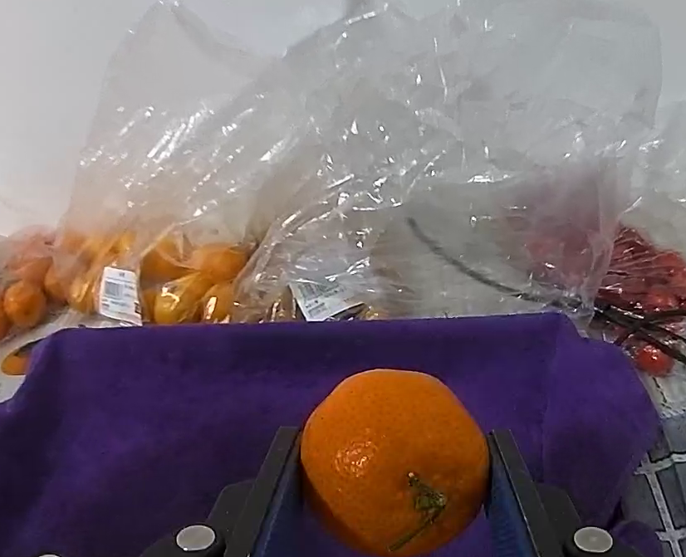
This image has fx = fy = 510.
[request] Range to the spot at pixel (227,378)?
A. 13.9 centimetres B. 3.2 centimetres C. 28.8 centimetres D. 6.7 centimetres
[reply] C
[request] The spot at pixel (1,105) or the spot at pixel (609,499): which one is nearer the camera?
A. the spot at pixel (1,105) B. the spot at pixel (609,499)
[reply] B
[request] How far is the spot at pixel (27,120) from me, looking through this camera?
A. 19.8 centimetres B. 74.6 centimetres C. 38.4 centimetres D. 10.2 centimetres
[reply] C
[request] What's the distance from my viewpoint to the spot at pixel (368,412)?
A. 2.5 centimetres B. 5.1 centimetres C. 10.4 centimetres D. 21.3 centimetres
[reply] C
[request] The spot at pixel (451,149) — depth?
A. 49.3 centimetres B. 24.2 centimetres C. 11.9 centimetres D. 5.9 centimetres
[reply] B
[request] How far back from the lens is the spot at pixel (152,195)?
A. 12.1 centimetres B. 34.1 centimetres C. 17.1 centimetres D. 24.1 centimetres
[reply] B
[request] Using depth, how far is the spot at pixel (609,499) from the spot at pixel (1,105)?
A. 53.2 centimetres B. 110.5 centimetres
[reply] A
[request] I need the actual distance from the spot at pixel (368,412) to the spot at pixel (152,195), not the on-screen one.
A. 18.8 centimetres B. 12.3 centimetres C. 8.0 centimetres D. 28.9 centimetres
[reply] D
